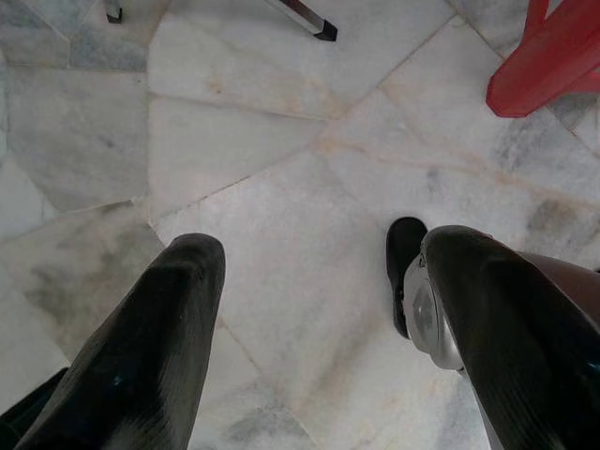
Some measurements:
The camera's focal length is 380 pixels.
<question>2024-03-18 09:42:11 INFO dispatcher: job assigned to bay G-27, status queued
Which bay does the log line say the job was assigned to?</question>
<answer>Bay G-27.</answer>
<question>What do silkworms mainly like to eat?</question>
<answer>Silkworms mainly eat mulberry leaves.</answer>
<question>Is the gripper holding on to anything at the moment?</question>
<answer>No, nothing between its fingers.</answer>
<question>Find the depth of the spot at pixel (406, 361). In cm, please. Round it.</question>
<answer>About 63 centimeters.</answer>
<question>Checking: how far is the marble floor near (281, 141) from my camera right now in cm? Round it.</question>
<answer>About 66 centimeters.</answer>
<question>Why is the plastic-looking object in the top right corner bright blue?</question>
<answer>It's red, not blue.</answer>
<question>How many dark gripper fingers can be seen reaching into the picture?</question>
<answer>There are two dark gripper fingers.</answer>
